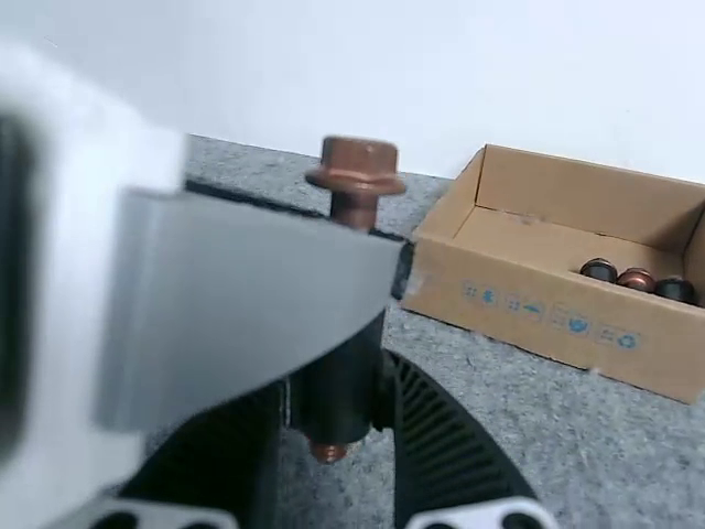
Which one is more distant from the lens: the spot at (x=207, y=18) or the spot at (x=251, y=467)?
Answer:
spot at (x=207, y=18)
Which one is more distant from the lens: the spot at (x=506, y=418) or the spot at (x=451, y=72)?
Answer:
spot at (x=451, y=72)
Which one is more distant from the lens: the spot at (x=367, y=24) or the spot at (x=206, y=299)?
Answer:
spot at (x=367, y=24)
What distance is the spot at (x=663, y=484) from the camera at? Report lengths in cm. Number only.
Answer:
20.0
